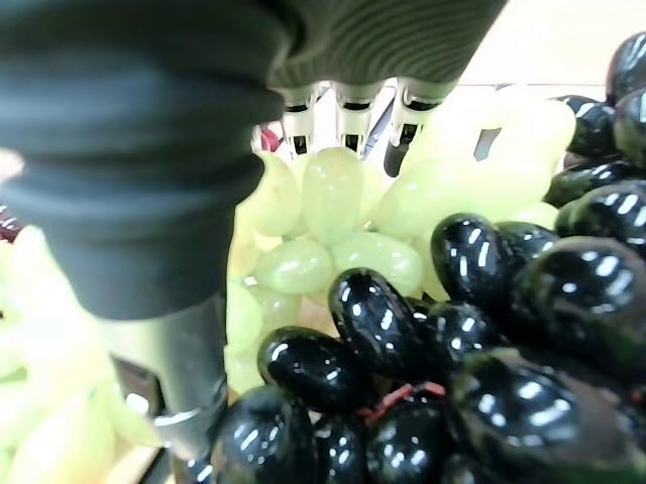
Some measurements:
Q: dist the point at (241,131) to the point at (605,374) (centimeters)? Digits only.
A: 9.0
Q: What's the camera's distance to the point at (567,401) (centimeters)? Digits only.
A: 6.1
Q: depth from camera for the point at (605,374)
(Unit: centimeters) Digits only.
A: 6.8
Q: Which is nearer to the camera, would you say: the point at (241,131) or the point at (295,421)?
A: point at (241,131)
Q: Where along the depth axis is the point at (589,264), counting from the camera (centimeters)? Digits only.
A: 7.2
Q: i need the depth for the point at (528,387)
(Unit: centimeters) Digits only.
A: 6.5
